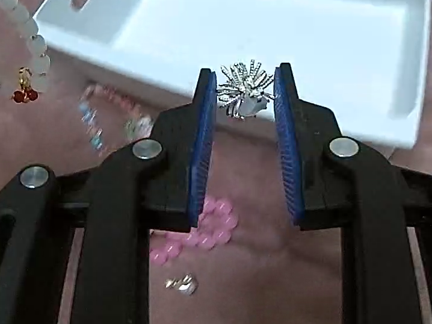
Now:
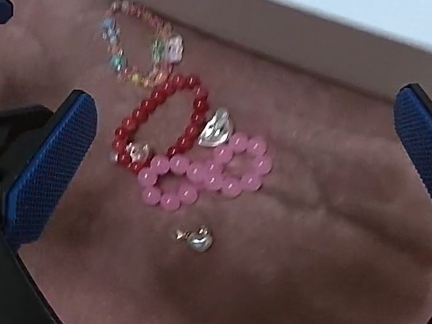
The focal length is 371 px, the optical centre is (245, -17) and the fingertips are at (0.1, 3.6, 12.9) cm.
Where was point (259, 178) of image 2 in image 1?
[228, 232]
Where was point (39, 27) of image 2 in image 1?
[25, 113]
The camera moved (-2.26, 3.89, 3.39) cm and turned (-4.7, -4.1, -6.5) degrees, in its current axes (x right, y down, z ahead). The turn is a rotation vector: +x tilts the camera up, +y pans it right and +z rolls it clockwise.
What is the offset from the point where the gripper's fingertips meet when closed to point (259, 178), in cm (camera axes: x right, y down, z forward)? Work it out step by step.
Match in image 1: (228, 232)
Lens distortion: too large to triangulate
Estimated depth ≈ 19.5 cm
Right of the camera ≈ 0.8 cm
Down from the camera ≈ 11.4 cm
Offset = (right, down, depth) - fingertips = (0.8, 11.4, 19.5) - (0.1, 3.6, 12.9) = (0.7, 7.8, 6.6) cm
Would closing now pinch that exact spot? no
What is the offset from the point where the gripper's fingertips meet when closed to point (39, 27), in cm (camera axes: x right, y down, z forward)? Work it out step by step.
Match in image 1: (25, 113)
Lens distortion: too large to triangulate
Estimated depth ≈ 28.6 cm
Right of the camera ≈ -18.0 cm
Down from the camera ≈ 3.8 cm
Offset = (right, down, depth) - fingertips = (-18.0, 3.8, 28.6) - (0.1, 3.6, 12.9) = (-18.1, 0.2, 15.7) cm
Would closing now pinch that exact spot? no
